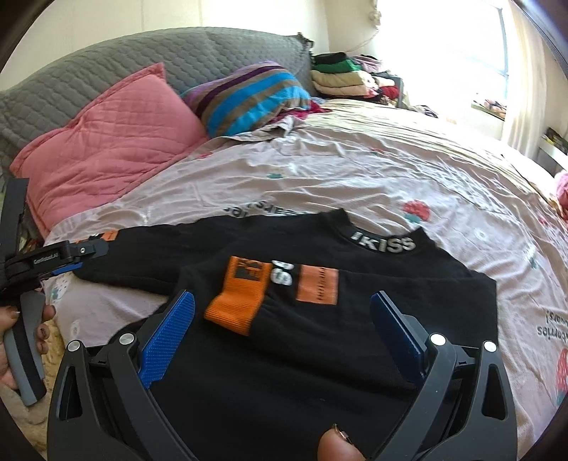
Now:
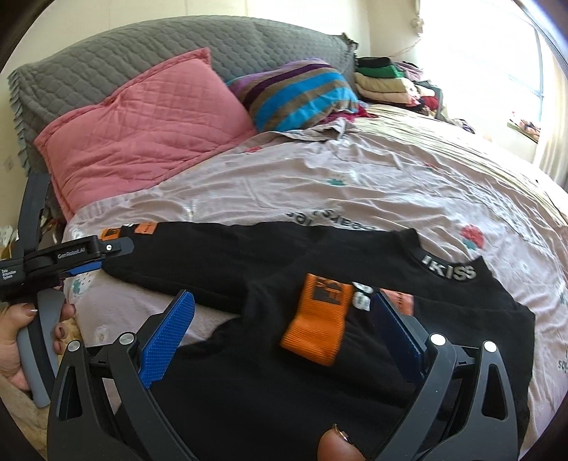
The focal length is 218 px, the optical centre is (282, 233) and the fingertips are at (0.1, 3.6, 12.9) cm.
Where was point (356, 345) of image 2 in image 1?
[271, 315]
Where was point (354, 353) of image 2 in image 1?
[270, 323]
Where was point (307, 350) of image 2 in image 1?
[225, 320]
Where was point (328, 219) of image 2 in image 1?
[262, 209]
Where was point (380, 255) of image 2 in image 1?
[307, 236]
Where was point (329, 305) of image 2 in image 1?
[250, 282]
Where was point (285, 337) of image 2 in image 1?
[208, 310]
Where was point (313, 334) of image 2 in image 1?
[233, 307]
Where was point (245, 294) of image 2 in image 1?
[177, 278]
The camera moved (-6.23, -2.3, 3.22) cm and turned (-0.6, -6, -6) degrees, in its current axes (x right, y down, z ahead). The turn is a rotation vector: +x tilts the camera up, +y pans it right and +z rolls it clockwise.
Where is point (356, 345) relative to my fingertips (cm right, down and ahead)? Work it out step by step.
Same point in image 1: (271, 315)
Lens distortion: too large to triangulate
Depth by eye ≈ 16.2 cm
Right of the camera ≈ 6.4 cm
Down from the camera ≈ 9.7 cm
From the fingertips = (right, down, depth) − fingertips = (6.4, 9.7, 16.2) − (0.1, 3.6, 12.9) = (6.3, 6.1, 3.3) cm
Would the fingertips close on that exact spot? no
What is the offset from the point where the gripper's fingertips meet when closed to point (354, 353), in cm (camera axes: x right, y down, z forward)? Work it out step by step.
Same point in image 1: (270, 323)
Lens distortion: too large to triangulate
Depth by eye ≈ 15.5 cm
Right of the camera ≈ 6.0 cm
Down from the camera ≈ 10.1 cm
From the fingertips = (right, down, depth) − fingertips = (6.0, 10.1, 15.5) − (0.1, 3.6, 12.9) = (5.9, 6.5, 2.6) cm
Would the fingertips close on that exact spot? no
